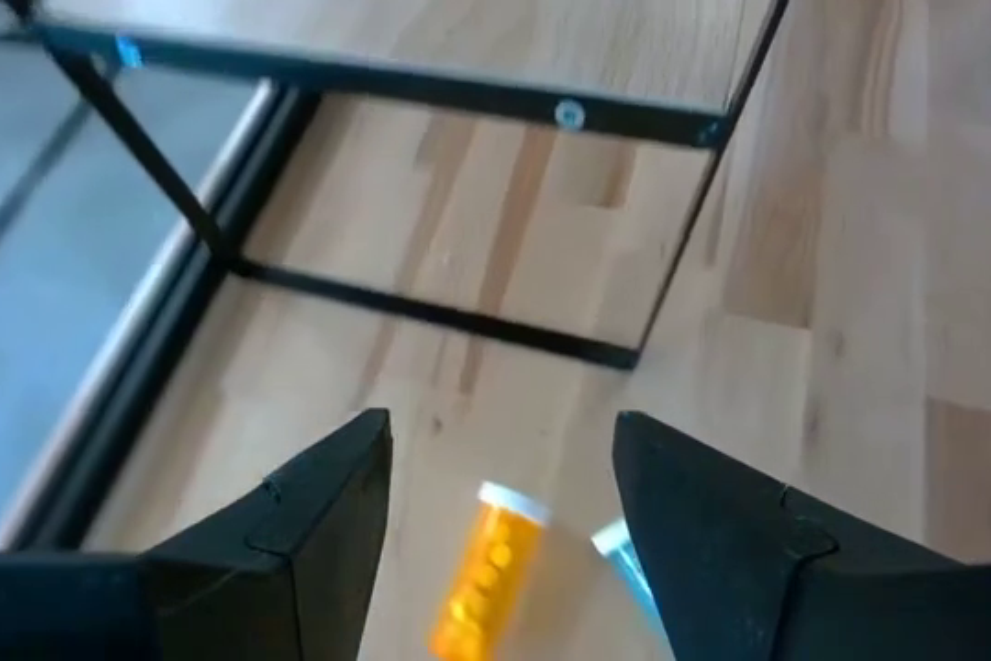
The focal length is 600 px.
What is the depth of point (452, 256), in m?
0.287
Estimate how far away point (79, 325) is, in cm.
122.9
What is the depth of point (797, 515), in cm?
6.8
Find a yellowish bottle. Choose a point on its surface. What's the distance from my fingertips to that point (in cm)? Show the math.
Where the fingertips would meet: at (515, 439), depth ≈ 11.0 cm
Yellowish bottle: at (512, 516), depth ≈ 21.3 cm
Forward = object depth - fingertip depth = 21.3 - 11.0 = 10.3 cm
Right of the fingertips ≈ 0.9 cm
Down from the fingertips ≈ 4.6 cm
Total distance = √(forward² + right² + down²) = √(10.3² + 0.9² + 4.6²) = 11.3 cm
